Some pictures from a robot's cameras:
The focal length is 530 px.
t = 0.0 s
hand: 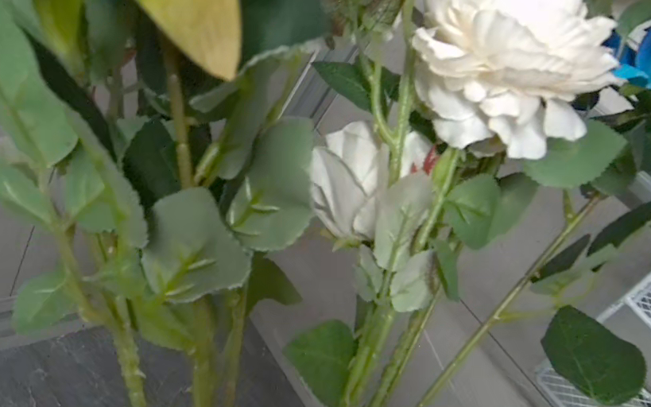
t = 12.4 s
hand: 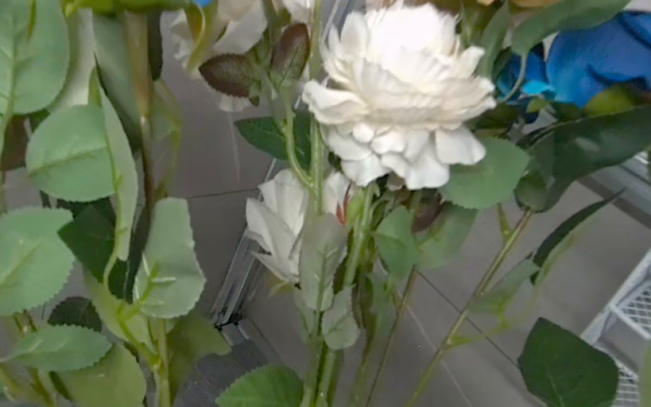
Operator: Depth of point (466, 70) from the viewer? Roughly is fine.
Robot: Approx. 0.20 meters.
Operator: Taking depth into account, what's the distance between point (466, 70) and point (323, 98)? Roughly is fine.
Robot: Approx. 0.05 meters.
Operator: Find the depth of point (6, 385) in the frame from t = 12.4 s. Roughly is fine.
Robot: Approx. 0.17 meters.
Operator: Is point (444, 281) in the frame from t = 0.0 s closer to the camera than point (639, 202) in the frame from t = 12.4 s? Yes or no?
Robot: Yes.
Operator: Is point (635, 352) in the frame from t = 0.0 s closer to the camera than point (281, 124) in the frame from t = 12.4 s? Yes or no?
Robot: No.
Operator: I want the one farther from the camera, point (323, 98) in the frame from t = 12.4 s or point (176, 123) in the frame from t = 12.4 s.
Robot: Point (323, 98) in the frame from t = 12.4 s.
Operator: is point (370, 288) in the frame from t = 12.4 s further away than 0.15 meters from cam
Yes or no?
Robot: Yes.
